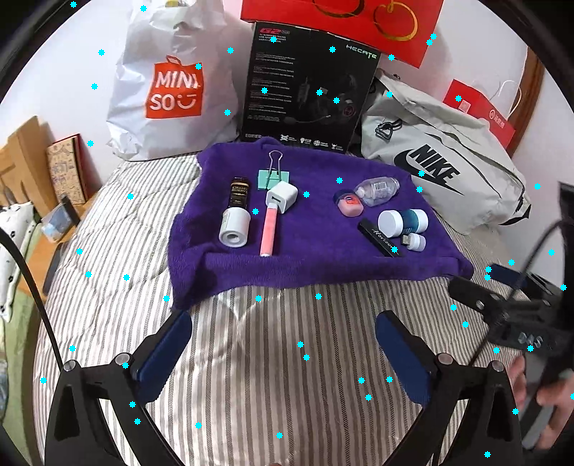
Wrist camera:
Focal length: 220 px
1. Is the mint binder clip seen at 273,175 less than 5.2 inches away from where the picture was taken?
No
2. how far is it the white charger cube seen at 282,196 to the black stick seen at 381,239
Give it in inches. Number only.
5.1
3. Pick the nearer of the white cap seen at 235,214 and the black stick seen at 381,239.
white cap
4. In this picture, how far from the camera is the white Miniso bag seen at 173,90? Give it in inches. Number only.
8.1
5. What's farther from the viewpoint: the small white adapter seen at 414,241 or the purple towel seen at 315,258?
small white adapter
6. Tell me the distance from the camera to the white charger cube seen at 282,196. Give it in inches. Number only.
9.7
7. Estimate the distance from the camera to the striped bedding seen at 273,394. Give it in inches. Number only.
5.8
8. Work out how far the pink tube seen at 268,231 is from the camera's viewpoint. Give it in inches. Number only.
8.7
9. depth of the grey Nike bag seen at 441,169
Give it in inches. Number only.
11.5
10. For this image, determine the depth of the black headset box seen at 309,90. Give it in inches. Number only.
11.5
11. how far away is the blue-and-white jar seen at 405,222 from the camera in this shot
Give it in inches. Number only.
9.9
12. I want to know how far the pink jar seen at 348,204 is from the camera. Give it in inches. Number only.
10.6
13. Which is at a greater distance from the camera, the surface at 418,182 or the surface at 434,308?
surface at 418,182
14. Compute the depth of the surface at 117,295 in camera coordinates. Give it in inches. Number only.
6.7
